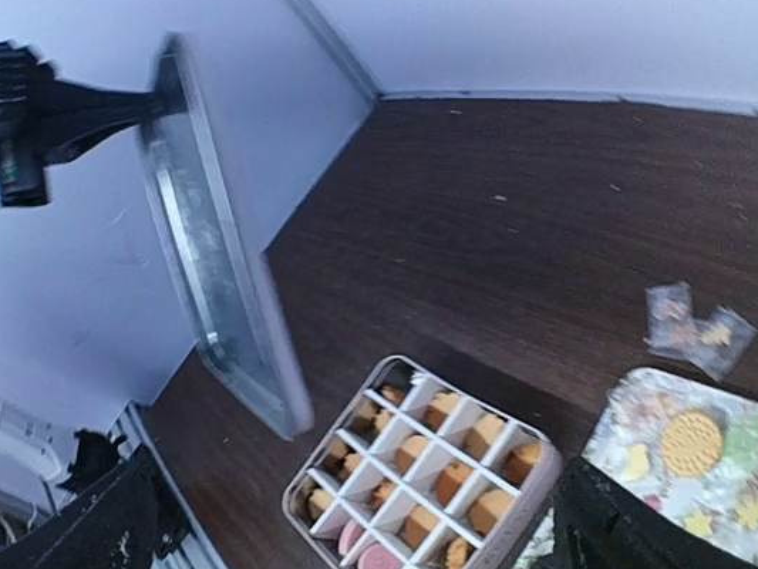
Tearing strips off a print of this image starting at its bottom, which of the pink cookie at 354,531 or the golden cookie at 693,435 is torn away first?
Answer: the pink cookie
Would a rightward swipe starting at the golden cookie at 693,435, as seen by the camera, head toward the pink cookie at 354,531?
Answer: no
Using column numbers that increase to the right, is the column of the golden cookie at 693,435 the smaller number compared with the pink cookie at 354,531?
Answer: no
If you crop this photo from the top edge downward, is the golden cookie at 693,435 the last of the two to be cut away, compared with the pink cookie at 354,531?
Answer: no
